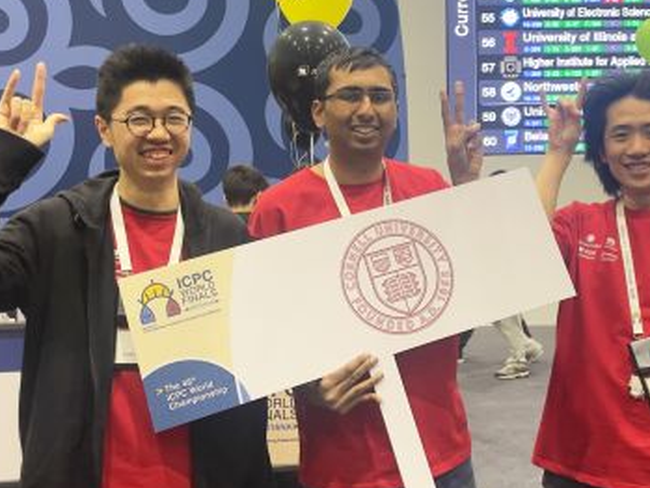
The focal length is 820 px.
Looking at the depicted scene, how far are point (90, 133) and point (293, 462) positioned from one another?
440 cm

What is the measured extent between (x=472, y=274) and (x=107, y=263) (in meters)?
0.64

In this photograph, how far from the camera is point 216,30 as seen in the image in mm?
6490

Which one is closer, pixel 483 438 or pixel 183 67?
pixel 183 67

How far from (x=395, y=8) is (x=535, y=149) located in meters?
1.59

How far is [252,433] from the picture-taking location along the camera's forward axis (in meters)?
1.44

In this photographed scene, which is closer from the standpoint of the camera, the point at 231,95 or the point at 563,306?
the point at 563,306

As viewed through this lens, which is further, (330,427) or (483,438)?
(483,438)

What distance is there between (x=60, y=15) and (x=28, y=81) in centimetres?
64

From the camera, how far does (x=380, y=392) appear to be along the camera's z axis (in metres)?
1.45

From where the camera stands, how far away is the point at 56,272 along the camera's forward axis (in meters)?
1.38

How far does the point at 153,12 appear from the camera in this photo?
6442 mm

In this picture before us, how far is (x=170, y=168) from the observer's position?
1.42 metres

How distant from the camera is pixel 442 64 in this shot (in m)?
6.46

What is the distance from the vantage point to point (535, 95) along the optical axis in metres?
6.13

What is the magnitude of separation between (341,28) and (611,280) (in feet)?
17.4

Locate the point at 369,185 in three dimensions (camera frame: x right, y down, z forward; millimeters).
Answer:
(89, -116, 1622)

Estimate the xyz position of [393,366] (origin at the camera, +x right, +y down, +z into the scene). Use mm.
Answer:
(122, 215, 1453)

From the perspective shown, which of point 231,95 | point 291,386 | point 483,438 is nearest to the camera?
point 291,386

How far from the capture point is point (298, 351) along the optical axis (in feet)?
4.67

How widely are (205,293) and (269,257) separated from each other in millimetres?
123

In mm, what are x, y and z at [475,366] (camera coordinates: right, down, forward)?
(1164, 940, 6313)

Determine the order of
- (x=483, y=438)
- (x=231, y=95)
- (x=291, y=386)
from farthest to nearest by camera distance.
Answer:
1. (x=231, y=95)
2. (x=483, y=438)
3. (x=291, y=386)
